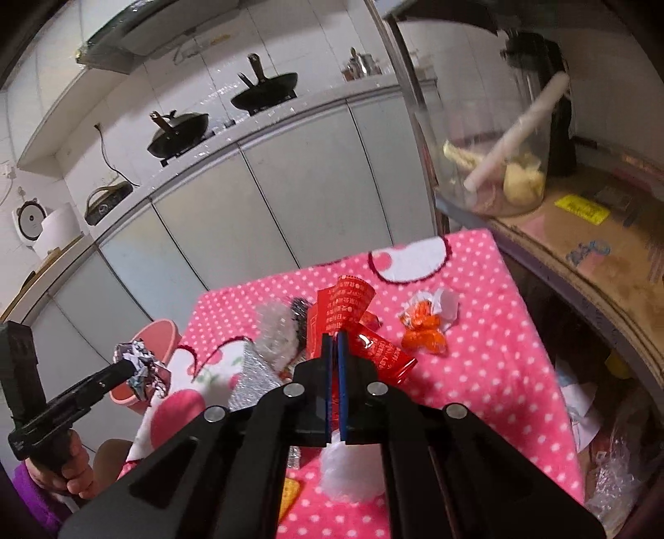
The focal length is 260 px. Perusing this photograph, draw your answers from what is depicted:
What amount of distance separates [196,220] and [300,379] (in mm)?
916

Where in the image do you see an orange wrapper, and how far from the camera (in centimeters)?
(427, 327), 22.0 centimeters

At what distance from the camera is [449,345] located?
228mm

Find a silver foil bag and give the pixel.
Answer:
(253, 377)

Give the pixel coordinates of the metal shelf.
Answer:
(581, 257)

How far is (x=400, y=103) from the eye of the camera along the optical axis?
752mm

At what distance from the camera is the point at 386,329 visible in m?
0.275

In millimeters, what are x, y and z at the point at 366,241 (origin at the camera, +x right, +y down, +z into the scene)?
(137, -130, 1023)

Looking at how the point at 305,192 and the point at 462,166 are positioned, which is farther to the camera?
the point at 305,192

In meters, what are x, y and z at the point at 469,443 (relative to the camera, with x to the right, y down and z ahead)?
(0.037, 0.045, 0.050)

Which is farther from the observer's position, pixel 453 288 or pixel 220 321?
pixel 220 321

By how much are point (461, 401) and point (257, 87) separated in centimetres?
110.6

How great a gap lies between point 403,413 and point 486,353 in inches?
7.38

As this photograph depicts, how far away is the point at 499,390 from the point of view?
169mm

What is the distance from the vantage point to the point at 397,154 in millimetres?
854

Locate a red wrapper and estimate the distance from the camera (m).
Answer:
(353, 319), 0.133 m

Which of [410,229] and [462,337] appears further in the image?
[410,229]

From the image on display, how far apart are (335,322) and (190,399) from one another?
0.283m

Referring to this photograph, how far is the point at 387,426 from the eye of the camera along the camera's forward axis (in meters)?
0.063

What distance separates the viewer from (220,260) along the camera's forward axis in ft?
3.055

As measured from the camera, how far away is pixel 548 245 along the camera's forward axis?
8.79 inches
